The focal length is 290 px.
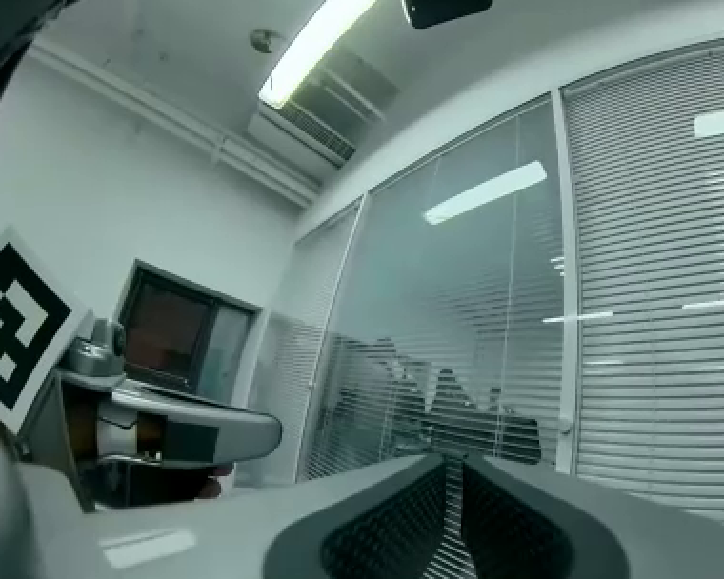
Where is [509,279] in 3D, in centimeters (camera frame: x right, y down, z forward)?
(33.6, -3.1, 60.7)

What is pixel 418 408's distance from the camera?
2.312 ft

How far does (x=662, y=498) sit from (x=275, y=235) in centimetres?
263.3

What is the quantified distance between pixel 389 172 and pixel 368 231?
1.015ft

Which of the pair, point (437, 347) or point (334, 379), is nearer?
point (437, 347)

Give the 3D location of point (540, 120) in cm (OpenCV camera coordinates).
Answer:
(49.1, -53.5, 70.1)

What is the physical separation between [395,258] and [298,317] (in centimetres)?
78.3

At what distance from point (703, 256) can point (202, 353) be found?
2740 millimetres

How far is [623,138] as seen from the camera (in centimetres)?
44.2

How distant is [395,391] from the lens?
2.624 feet

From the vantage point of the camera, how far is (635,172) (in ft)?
1.319

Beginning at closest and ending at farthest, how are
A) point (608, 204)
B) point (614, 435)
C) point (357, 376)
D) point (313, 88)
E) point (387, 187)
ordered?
point (614, 435) < point (608, 204) < point (357, 376) < point (387, 187) < point (313, 88)

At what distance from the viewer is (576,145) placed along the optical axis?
55.3 centimetres

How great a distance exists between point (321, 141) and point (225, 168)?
0.835 metres

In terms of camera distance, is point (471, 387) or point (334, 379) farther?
point (334, 379)

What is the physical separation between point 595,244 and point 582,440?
1.259 feet

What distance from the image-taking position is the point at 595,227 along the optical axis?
1.480 feet

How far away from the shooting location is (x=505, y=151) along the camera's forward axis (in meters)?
0.775

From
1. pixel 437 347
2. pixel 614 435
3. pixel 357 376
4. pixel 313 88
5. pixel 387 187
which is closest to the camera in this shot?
pixel 614 435

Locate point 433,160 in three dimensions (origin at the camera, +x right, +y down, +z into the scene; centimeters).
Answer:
(26.0, -52.3, 110.4)

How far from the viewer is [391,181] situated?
1.298 m

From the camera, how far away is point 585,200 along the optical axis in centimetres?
48.9

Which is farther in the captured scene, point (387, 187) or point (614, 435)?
point (387, 187)
